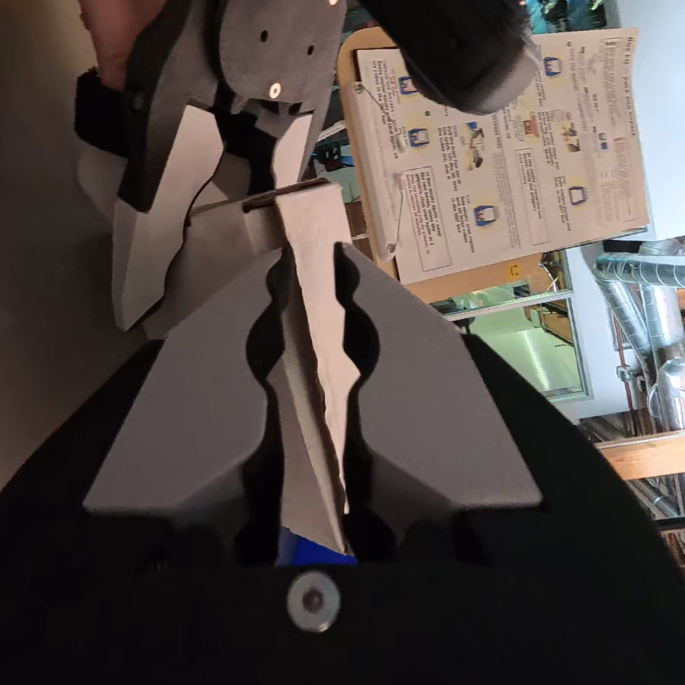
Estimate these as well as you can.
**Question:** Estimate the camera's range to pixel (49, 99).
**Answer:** 0.180 m or so.

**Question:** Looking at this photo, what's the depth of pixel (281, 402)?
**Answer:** 0.171 m or so.

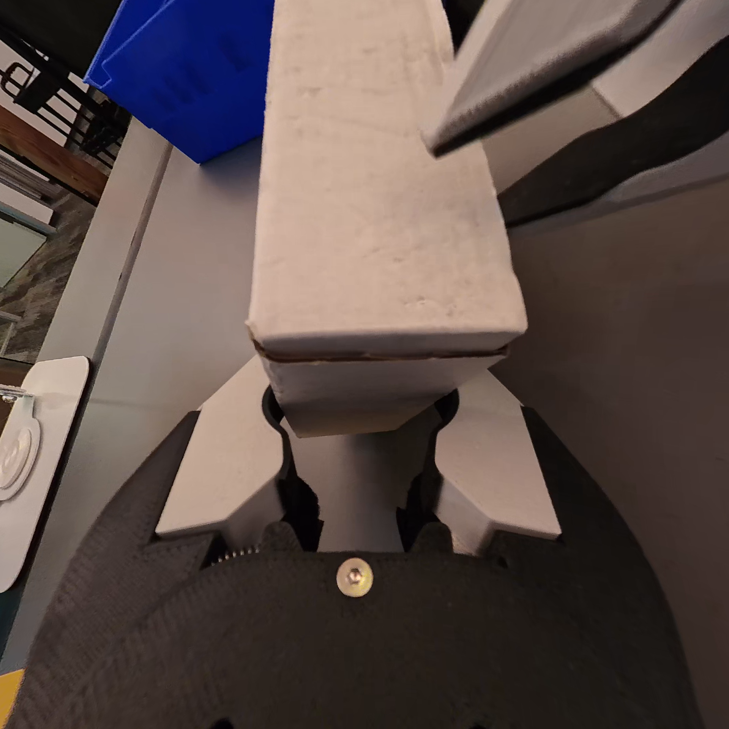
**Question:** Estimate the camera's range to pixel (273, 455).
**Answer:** 0.076 m or so.

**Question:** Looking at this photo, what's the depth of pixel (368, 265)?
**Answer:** 0.057 m or so.

